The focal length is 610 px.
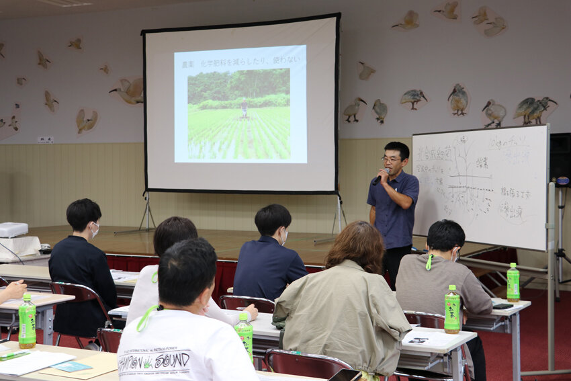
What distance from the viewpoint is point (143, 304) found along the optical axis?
8.29 feet

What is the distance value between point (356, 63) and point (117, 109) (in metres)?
3.59

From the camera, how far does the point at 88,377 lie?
2.10 m

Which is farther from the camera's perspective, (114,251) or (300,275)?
(114,251)

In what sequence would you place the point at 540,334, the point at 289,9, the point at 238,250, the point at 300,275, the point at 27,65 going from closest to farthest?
1. the point at 300,275
2. the point at 540,334
3. the point at 238,250
4. the point at 289,9
5. the point at 27,65

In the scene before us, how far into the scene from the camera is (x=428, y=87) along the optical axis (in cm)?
728

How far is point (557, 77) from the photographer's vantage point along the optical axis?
6656 millimetres

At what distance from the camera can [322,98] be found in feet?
23.6

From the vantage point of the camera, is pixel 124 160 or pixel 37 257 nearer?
pixel 37 257

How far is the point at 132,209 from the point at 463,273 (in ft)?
22.0

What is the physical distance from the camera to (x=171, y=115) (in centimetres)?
807

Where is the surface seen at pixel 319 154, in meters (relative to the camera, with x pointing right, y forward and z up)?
(0.40, 7.25, 0.42)

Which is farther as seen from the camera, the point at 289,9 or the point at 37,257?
the point at 289,9

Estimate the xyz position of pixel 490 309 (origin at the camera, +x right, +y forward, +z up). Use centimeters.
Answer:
(103, 311, -60)

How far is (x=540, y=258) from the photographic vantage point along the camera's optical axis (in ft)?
22.7

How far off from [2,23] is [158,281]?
942cm

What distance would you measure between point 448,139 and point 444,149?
95 mm

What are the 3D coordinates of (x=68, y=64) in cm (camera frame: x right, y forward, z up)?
(-324, 920, 189)

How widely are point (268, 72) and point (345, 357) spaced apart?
18.7 ft

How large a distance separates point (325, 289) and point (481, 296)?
1.03m

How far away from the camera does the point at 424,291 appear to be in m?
3.14

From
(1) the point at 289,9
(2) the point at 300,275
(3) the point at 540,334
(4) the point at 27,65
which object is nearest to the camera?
(2) the point at 300,275

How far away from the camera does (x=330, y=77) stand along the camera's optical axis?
23.4ft
